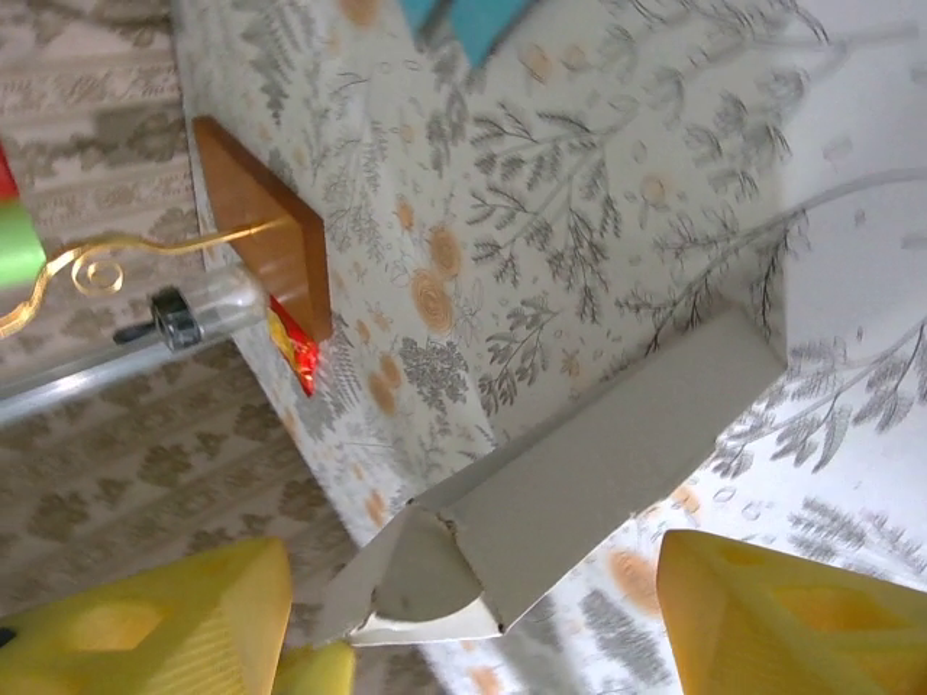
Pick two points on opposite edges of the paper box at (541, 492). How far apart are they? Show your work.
Actual size ≈ 3.0 cm
Edge pixels: (503, 447), (590, 550)
Size in pixels = √((590 − 503)² + (550 − 447)²) = 135 px
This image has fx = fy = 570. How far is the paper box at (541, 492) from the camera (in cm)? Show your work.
Depth = focal length × actual size / size in pixels = 570 × 3.0 / 135 = 12.7 cm
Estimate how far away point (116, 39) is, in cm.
50.7
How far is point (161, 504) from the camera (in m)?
0.771
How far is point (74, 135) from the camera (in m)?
0.556
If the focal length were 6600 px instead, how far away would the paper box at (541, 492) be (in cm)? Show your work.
Depth = focal length × actual size / size in pixels = 6600 × 3.0 / 135 = 146.7 cm
